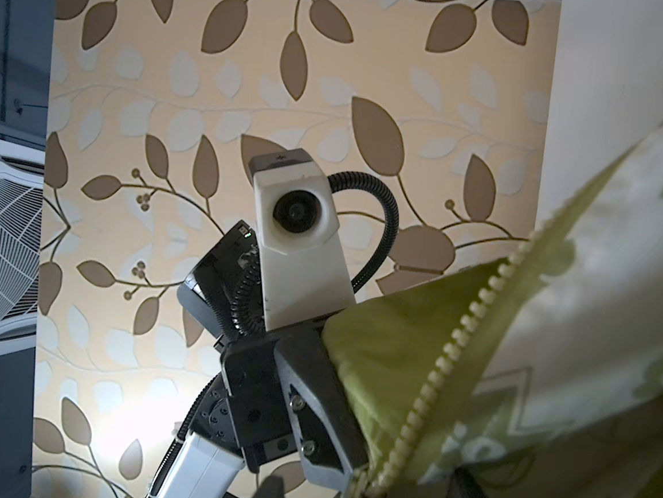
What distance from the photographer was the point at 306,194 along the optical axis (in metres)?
0.196

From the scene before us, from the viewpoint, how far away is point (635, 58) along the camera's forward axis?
353 millimetres

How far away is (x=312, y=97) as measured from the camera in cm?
73.2

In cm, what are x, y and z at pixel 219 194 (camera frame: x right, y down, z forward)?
(-20.9, -9.6, 76.7)

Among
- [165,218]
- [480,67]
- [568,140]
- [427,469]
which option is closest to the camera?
[427,469]

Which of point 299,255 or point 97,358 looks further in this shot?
point 97,358

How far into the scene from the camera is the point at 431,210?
689mm

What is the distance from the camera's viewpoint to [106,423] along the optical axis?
2.670ft

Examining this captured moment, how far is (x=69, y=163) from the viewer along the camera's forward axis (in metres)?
0.829

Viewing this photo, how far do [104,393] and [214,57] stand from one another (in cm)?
66.2

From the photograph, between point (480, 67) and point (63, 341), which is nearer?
point (480, 67)

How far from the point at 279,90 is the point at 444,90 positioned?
30.2cm

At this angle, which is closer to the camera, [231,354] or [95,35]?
[231,354]

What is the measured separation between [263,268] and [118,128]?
748mm

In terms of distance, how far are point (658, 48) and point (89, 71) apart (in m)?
0.918

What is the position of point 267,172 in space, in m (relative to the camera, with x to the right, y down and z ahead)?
(-0.031, -0.035, 0.201)

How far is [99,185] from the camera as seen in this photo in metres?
0.816

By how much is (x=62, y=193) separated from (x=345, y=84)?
0.601 m

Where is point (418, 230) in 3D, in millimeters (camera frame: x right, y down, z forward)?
(162, -31, 693)

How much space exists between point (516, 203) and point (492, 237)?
68 millimetres

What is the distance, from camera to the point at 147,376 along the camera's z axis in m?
0.797

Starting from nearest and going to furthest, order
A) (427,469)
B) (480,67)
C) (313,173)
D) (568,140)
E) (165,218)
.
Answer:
(427,469)
(313,173)
(568,140)
(480,67)
(165,218)

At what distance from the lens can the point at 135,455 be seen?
31.62 inches
